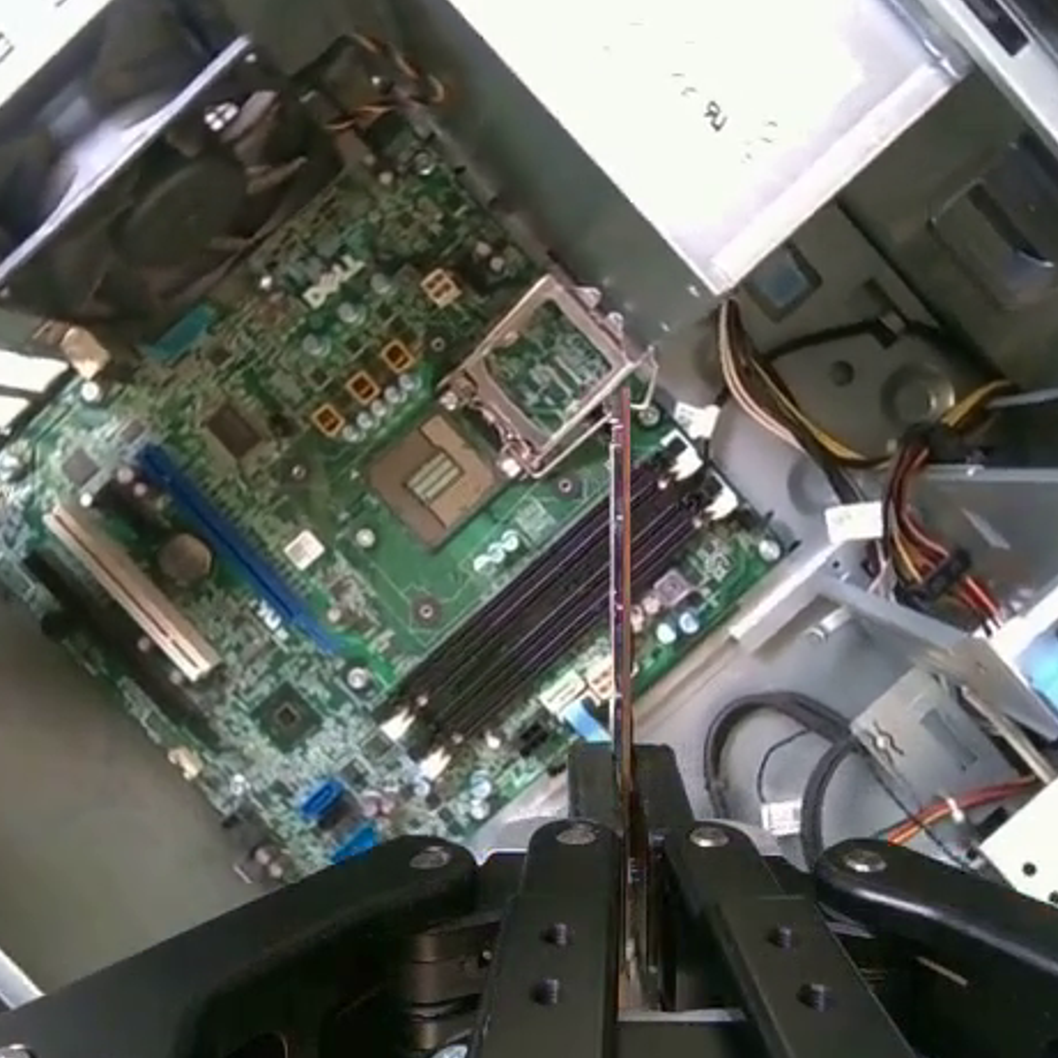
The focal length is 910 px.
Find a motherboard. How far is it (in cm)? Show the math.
Position in the image: (309, 527)
Edge pixels: (143, 723), (613, 325)
Size in pixels = √((613 - 143)² + (723 - 325)²) = 616 px
True size ≈ 24.4 cm
Distance from the camera = focal length · true size / size in pixels = 910 · 24.4 / 616 = 36.0 cm
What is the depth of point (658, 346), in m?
0.326
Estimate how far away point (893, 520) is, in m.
0.329
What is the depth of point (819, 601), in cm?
37.6
